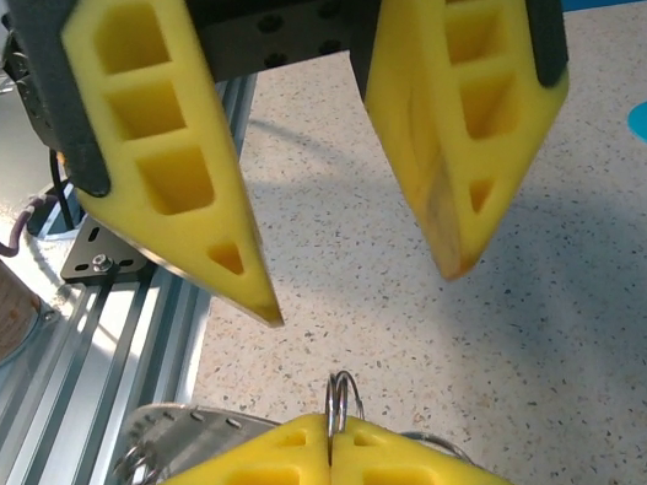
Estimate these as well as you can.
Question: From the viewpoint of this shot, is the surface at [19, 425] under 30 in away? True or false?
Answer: True

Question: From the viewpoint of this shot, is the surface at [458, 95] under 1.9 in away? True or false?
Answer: False

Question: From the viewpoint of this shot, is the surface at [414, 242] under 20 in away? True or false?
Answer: True

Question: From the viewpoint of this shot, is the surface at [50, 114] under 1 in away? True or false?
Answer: False

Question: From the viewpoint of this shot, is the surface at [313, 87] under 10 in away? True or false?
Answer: False

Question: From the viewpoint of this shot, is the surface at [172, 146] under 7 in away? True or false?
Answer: True

